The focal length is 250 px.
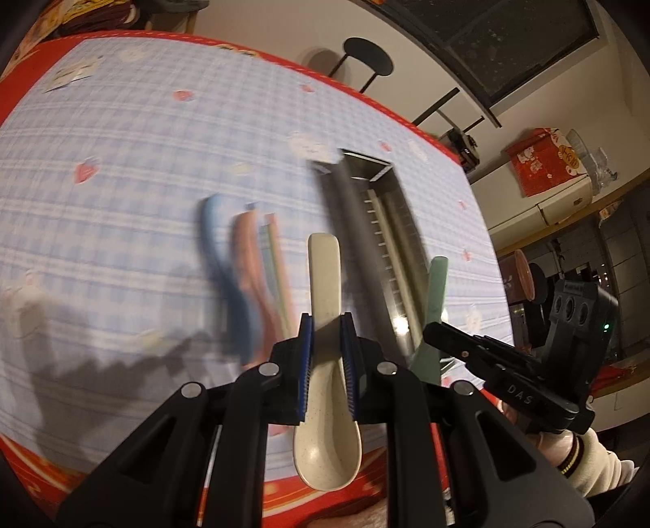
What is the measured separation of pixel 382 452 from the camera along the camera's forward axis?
210mm

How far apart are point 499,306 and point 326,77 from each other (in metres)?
0.656

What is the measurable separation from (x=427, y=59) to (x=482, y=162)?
1.145 meters

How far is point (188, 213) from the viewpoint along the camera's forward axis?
19.7 cm

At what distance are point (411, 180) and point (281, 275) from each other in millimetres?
330

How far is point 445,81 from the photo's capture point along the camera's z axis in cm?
104.1

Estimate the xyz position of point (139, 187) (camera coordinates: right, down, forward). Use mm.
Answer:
(-169, -67, 176)

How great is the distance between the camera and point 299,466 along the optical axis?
0.096m

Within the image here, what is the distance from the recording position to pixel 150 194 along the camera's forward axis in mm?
181

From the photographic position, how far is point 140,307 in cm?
15.0

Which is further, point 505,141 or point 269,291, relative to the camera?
point 505,141

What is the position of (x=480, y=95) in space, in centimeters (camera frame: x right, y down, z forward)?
(107.8, -114.3, 119.7)

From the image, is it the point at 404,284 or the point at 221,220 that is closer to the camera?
the point at 221,220

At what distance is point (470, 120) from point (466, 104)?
0.159 metres

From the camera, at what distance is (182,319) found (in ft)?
0.548

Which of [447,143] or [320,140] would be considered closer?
[320,140]

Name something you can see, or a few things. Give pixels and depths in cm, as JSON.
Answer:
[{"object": "green spoon", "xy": [435, 309], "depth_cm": 19.3}, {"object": "cream spoon", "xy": [325, 366], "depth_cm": 11.5}, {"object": "long steel tray", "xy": [366, 227], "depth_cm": 25.8}]

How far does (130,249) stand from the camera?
15.8cm
